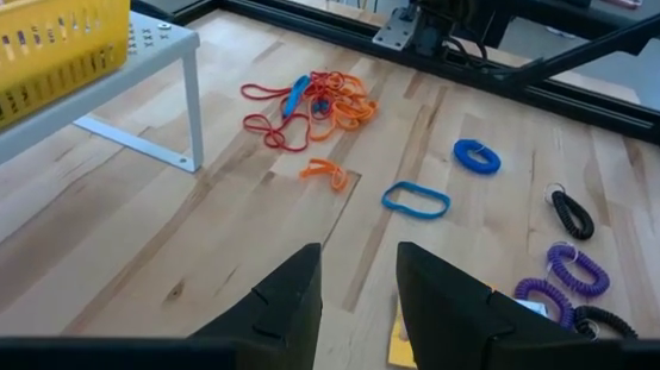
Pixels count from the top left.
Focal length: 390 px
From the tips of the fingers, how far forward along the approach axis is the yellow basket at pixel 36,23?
Counting only the direction the gripper points, the yellow basket at pixel 36,23 is ahead of the jaw tips by 9.7 cm.
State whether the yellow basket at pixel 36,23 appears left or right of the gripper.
For alignment with the yellow basket at pixel 36,23, the direction of travel is left.
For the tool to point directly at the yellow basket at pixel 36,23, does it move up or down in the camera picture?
For the jaws to point directly at the yellow basket at pixel 36,23, the camera frame direction is up.
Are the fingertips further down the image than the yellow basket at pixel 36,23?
Yes.
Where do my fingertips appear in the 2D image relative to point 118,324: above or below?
The fingertips appear above point 118,324 in the 2D image.
